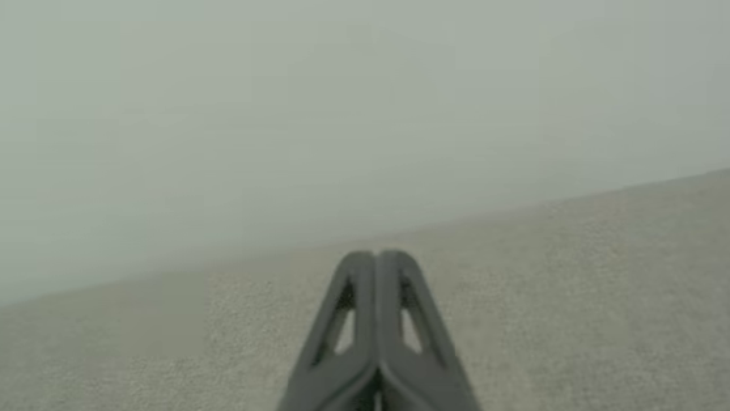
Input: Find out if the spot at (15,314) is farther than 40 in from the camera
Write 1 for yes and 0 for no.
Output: 0
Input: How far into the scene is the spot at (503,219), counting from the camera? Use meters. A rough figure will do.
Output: I'd say 0.43 m.
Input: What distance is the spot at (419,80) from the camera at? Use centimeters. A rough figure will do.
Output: 58 cm or so.
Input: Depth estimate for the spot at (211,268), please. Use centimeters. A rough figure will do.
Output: Maybe 48 cm.
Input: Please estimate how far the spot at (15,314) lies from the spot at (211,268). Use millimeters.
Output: Estimated: 159 mm.
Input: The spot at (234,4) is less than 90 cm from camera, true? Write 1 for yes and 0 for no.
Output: 1
